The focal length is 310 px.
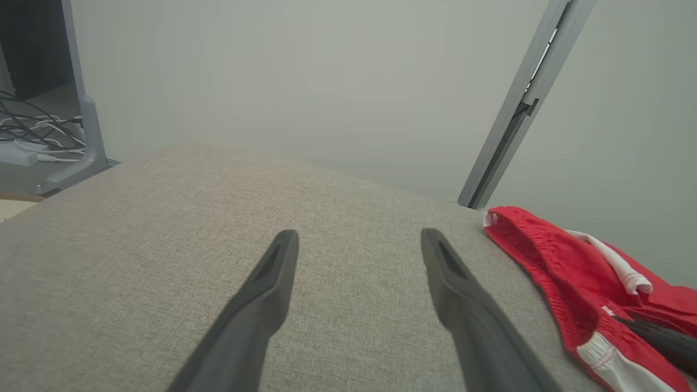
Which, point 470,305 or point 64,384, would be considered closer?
point 470,305

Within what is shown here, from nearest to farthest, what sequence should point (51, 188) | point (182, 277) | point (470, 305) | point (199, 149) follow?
point (470, 305), point (182, 277), point (199, 149), point (51, 188)

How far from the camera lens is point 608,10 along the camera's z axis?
0.519m

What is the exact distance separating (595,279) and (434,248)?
29.4 cm

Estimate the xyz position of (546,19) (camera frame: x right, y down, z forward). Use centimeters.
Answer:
(35.6, -31.9, 54.1)

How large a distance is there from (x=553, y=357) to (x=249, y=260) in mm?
242

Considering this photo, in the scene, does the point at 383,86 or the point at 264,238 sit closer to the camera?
the point at 264,238

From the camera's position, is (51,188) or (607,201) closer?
(607,201)

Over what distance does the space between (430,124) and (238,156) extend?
40.9 cm

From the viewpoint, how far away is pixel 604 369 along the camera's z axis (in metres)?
0.193

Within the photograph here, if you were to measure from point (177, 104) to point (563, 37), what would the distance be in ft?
2.705

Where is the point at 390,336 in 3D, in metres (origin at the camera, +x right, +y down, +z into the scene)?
(0.029, 0.096, 0.203)

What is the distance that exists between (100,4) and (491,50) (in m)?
0.815

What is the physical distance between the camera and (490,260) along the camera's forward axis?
30.4cm

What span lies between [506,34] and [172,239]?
629 mm

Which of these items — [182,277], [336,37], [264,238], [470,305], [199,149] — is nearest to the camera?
[470,305]

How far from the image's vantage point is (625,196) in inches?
25.28

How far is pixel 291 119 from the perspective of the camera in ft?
2.342

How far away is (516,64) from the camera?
58.1 cm

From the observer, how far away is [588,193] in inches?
25.98

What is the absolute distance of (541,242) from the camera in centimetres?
30.1

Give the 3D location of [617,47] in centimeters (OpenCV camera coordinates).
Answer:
(49.4, -27.5, 53.8)

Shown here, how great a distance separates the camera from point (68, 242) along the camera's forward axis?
0.764 feet
